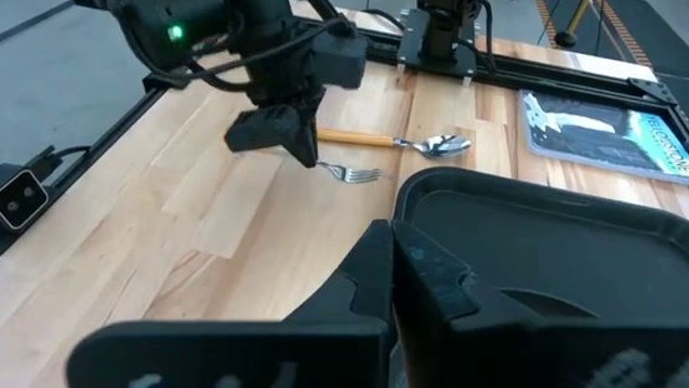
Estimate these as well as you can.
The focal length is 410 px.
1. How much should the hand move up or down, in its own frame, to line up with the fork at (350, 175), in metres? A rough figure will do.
0.13 metres down
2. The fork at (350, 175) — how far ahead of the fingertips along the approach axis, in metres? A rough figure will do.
~0.36 metres
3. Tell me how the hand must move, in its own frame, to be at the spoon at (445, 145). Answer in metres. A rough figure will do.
0.11 metres to the right, 0.11 metres down, 0.42 metres forward
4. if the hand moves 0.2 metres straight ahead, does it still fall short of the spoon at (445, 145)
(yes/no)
yes
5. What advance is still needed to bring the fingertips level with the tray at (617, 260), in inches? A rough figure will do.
~11 inches
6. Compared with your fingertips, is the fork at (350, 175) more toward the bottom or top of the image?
top
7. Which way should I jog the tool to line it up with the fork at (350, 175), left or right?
left
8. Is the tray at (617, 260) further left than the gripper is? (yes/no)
no
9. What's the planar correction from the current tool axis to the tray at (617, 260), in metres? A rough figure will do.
0.27 metres to the right, 0.19 metres down
